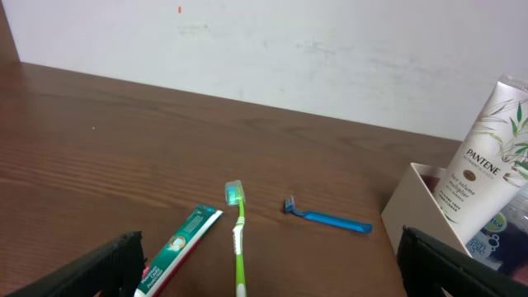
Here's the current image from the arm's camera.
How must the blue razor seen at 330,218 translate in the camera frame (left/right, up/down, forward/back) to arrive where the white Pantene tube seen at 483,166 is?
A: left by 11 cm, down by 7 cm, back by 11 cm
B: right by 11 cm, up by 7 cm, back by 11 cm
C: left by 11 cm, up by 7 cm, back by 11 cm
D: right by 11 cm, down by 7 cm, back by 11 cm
B
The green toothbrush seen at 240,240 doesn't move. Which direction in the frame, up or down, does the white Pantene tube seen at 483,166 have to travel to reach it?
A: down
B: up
A
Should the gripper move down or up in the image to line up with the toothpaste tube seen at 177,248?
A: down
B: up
A
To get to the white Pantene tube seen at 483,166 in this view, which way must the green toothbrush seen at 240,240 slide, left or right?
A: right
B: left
A
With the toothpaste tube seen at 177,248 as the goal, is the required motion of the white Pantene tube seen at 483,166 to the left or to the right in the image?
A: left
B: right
A
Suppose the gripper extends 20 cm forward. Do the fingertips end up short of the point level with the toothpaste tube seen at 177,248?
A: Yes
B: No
B
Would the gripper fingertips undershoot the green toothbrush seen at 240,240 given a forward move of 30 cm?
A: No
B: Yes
A
